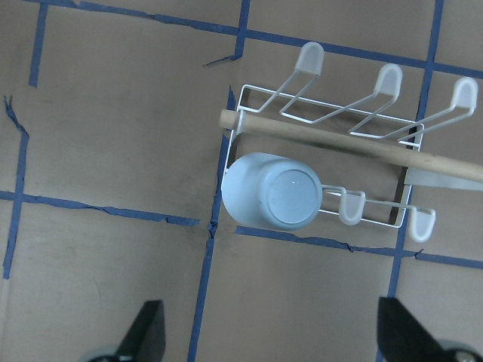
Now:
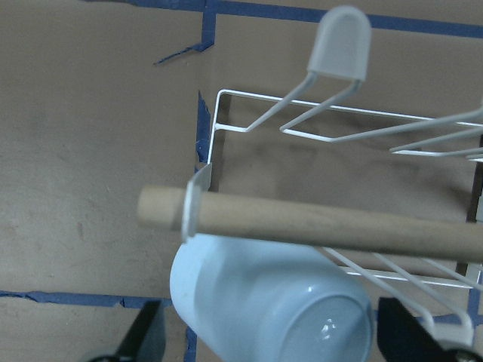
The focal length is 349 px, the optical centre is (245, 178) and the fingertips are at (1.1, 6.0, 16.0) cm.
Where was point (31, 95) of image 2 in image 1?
[122, 80]
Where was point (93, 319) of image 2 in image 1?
[146, 229]
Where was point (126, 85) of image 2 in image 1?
[184, 78]
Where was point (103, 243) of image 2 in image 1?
[158, 178]
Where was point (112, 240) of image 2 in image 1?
[164, 177]
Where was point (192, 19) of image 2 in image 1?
[230, 39]
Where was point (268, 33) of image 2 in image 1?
[276, 52]
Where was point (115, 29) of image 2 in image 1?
[181, 42]
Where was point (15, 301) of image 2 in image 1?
[95, 212]
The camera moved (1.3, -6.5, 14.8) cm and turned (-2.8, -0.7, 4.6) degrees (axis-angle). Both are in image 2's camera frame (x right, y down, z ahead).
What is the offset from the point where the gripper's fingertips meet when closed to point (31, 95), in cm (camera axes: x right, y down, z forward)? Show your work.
Match in image 1: (122, 80)
Lens distortion: small
Without the rotation = (122, 80) rotated by (2.8, 0.7, -4.6) degrees = (117, 72)
Disparity in x = 117 - 31 = 86 px
Pixels from centre = 117 - 245 = -128 px
Depth = (focal length × move right - pixels from centre × move ahead) / disparity = (349 × 1.3 - (-128) × 14.8) / 86 = (453.7 - (-1894.4)) / 86 = 2348.1 / 86 = 27.3 cm
Right of the camera = (x - centre x) × depth / focal length = (31 - 245) × 27.3 / 349 = -16.7 cm
Down from the camera = (y - centre y) × depth / focal length = (95 - 178) × 27.3 / 349 = -6.5 cm
Offset = (right, down, depth) - fingertips = (-16.7, -6.5, 27.3) - (1.1, 6.0, 16.0) = (-17.8, -12.5, 11.3) cm
Is that point where the fingertips would close? no
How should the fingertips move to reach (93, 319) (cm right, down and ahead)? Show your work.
Match in image 1: (146, 229)
Lens distortion: small
Without the rotation = (146, 229) rotated by (2.8, 0.7, -4.6) degrees = (155, 219)
Disparity in y = 219 - 319 = -100 px
Pixels from centre = 219 - 178 = 41 px
Depth = (focal length × move down - pixels from centre × move ahead) / disparity = (349 × (-6.5) - 41 × 14.8) / (-100) = (-2268.5 - 606.8) / (-100) = -2875.3 / (-100) = 28.8 cm
Right of the camera = (x - centre x) × depth / focal length = (93 - 245) × 28.8 / 349 = -12.5 cm
Down from the camera = (y - centre y) × depth / focal length = (319 - 178) × 28.8 / 349 = 11.6 cm
Offset = (right, down, depth) - fingertips = (-12.5, 11.6, 28.8) - (1.1, 6.0, 16.0) = (-13.6, 5.6, 12.8) cm
Is that point where the fingertips would close? no
